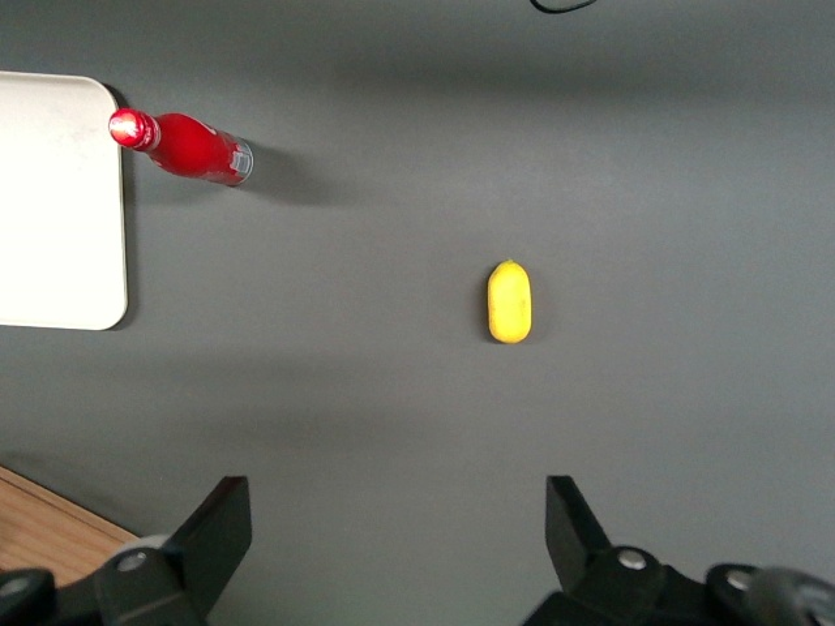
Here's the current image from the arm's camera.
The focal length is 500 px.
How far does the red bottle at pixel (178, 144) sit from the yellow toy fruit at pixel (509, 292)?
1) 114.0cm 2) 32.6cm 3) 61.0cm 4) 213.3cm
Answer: 2
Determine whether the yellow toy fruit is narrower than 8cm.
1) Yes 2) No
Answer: 1
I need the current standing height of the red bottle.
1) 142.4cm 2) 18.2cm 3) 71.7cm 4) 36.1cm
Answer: 2
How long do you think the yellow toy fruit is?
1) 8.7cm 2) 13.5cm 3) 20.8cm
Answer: 1
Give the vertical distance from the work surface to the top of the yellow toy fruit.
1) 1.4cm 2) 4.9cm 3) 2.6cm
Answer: 2
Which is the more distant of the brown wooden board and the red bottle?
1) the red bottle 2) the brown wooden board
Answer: 2
